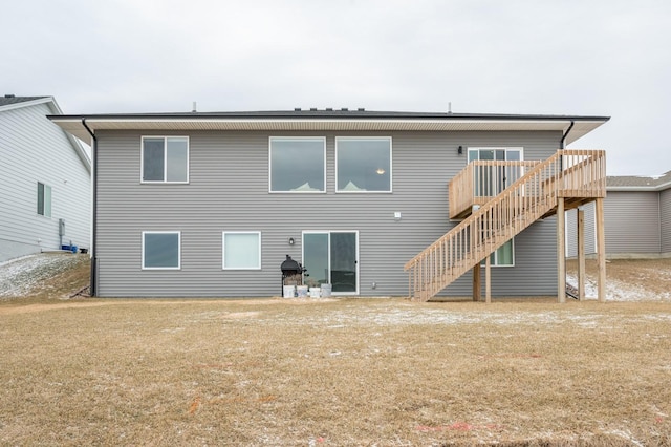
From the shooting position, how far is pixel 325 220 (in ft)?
52.9

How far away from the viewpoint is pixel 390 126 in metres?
16.0

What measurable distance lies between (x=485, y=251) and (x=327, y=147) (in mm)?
5610

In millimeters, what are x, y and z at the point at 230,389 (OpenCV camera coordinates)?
(-939, 1481, 5184)

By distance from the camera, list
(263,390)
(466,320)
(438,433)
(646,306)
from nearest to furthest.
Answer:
1. (438,433)
2. (263,390)
3. (466,320)
4. (646,306)

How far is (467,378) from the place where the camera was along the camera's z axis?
213 inches

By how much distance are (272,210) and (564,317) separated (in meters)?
9.03

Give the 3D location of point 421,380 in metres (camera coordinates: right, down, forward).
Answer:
(0.80, 1.45, 5.36)

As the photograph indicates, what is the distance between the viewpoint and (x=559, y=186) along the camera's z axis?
13.1 metres

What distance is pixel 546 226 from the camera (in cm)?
1650

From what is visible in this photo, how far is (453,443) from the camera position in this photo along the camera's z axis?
4207 mm

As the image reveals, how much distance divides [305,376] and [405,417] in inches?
49.4

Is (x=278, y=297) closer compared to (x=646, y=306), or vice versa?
(x=646, y=306)

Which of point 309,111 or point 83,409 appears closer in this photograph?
point 83,409

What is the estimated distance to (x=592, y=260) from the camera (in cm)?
2405

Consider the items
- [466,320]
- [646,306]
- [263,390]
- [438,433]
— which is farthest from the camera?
[646,306]

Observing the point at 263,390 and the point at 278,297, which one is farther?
the point at 278,297

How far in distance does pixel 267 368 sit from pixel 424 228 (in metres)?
10.9

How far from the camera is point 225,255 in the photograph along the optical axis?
16062 mm

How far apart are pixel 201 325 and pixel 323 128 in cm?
868

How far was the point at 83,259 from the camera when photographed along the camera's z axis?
777 inches

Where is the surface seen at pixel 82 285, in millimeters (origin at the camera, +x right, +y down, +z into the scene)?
(-7224, 1780, 16594)

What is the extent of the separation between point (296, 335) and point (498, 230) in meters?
7.12
